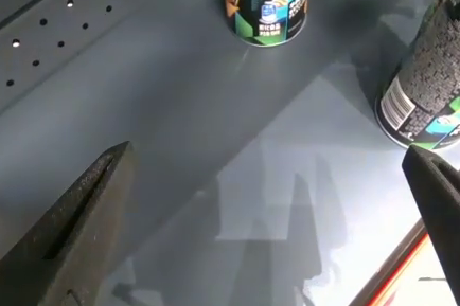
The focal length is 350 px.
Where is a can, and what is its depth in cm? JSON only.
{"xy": [266, 2], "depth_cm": 24.3}
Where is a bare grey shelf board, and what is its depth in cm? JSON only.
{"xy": [273, 214], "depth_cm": 23.4}
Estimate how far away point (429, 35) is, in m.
0.182
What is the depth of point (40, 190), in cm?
24.6
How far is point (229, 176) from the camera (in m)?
0.245
